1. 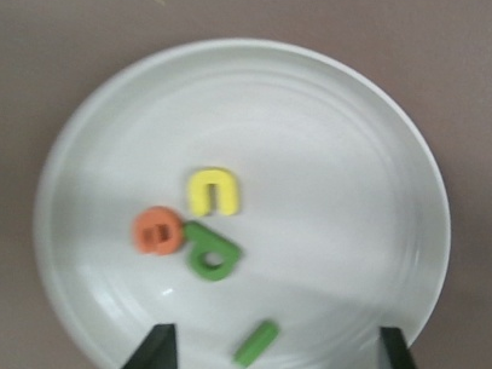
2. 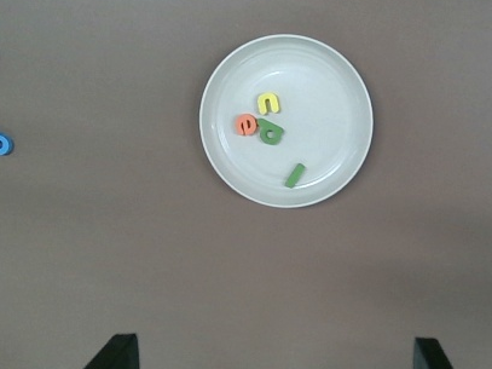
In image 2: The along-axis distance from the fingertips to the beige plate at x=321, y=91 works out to 0.398 meters.
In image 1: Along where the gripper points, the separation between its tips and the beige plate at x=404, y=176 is 0.075 meters.
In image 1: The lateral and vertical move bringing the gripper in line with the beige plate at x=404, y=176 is 0.058 meters right and 0.051 meters up.
